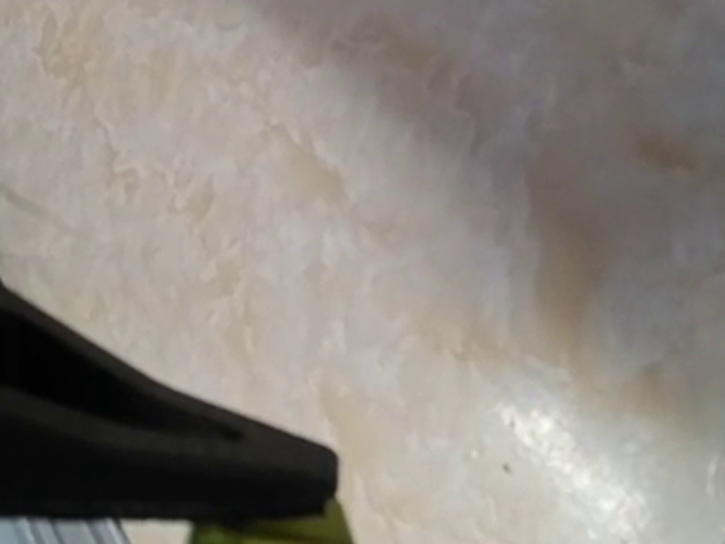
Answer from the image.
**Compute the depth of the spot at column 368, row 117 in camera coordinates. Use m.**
It's 0.300 m away.

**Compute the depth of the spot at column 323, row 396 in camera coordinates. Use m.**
It's 0.303 m away.

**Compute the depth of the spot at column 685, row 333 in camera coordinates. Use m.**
It's 0.214 m away.

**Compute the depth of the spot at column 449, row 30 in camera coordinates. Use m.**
It's 0.277 m away.

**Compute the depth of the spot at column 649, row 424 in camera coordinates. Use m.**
It's 0.218 m away.

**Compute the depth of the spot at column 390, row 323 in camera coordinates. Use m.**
It's 0.284 m away.

